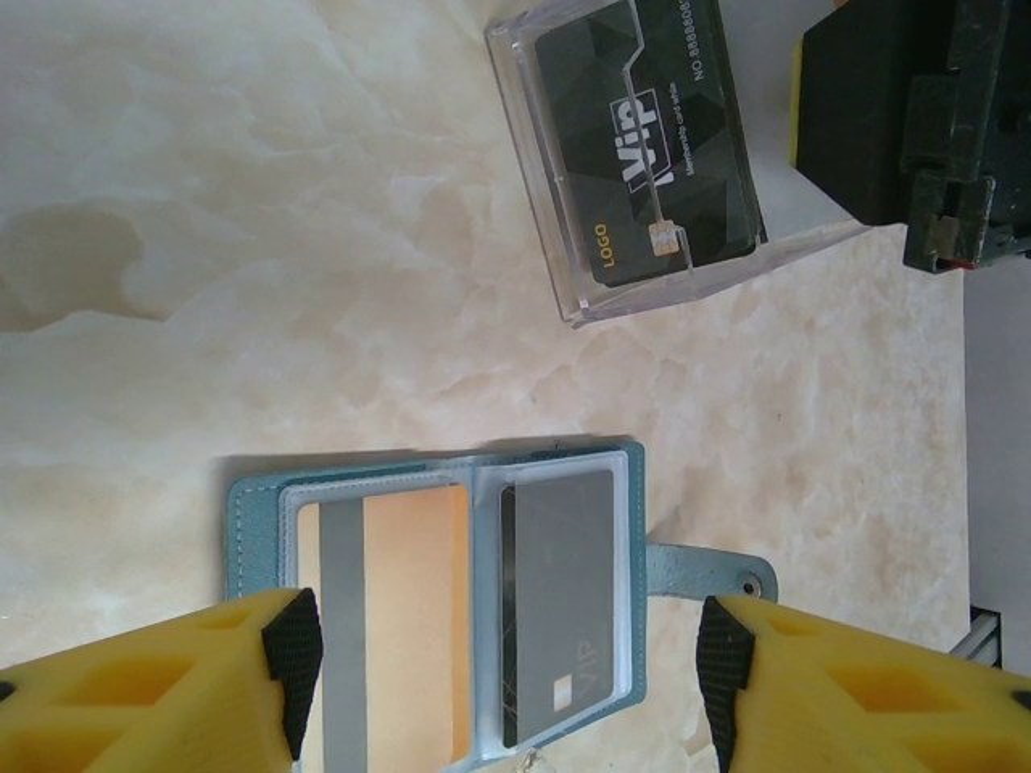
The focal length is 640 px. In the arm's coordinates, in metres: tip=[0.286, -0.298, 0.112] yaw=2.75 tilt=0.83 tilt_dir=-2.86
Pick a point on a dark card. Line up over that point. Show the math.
Dark card: at (556, 522)
Spot straight below the gripper: (287, 531)
Gap right in the picture ≈ 0.092 m
Gap up in the picture ≈ -0.008 m
Picture right, in the arm's axes = (cos(yaw), sin(yaw)) = (cos(2.75), sin(2.75)) = (-0.924, 0.382)
Picture up, in the arm's axes = (-sin(yaw), cos(yaw)) = (-0.382, -0.924)
Move = gap right · picture right + gap up · picture up = 0.092 · (-0.924, 0.382) + (-0.008) · (-0.382, -0.924) = (-0.082, 0.043) m
Goal = tip + move = (0.286, -0.298) + (-0.082, 0.043) = (0.204, -0.255) m
Distance to move = √((-0.082)² + 0.043²) = 0.093 m
Lined up to begin with (within 0.02 m)? 0.093 ≥ 0.02, so no
